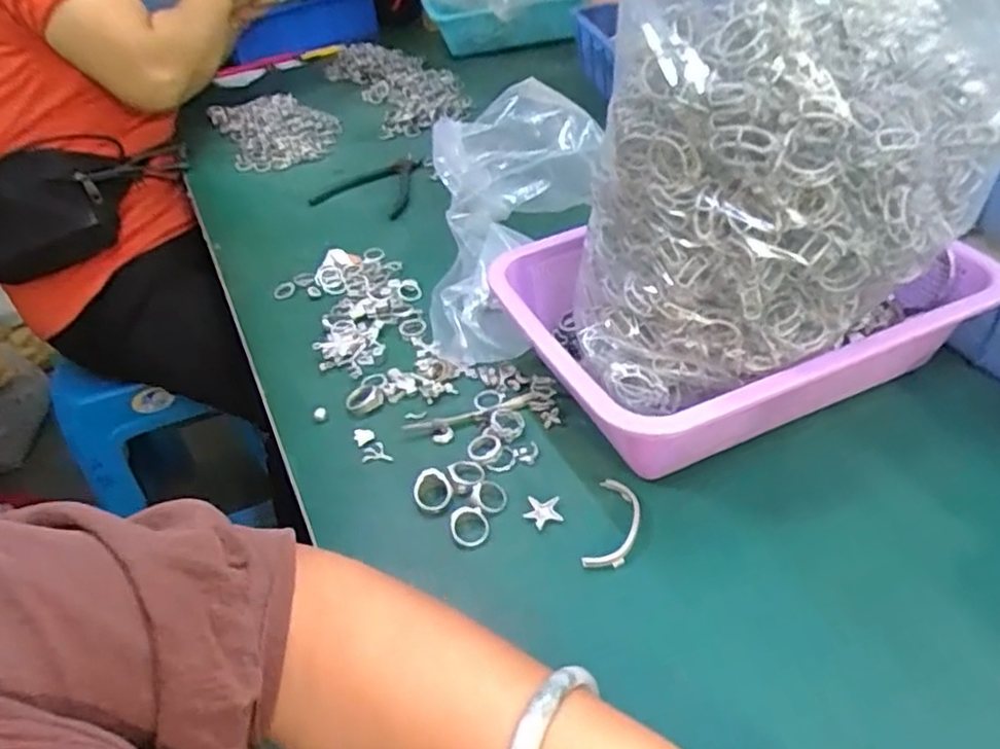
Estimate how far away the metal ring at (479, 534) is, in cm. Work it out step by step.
Edges: (469, 506), (469, 548)
Physical span ~ 2.6 cm
Apparent span = 548 - 506 = 42 px
Focal length ~ 710 px
Distance = focal length * physical span / apparent span = 710 * 2.6 / 42 = 44.0 cm
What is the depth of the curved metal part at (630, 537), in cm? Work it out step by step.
Edges: (615, 479), (593, 570)
Physical span ~ 5.6 cm
Apparent span = sqrt((615 - 593)**2 + (570 - 479)**2) = 94 px
Distance = focal length * physical span / apparent span = 710 * 5.6 / 94 = 42.3 cm
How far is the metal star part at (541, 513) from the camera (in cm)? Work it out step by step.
Edges: (522, 516), (563, 516)
Physical span ~ 2.5 cm
Apparent span = 563 - 522 = 41 px
Distance = focal length * physical span / apparent span = 710 * 2.5 / 41 = 43.3 cm
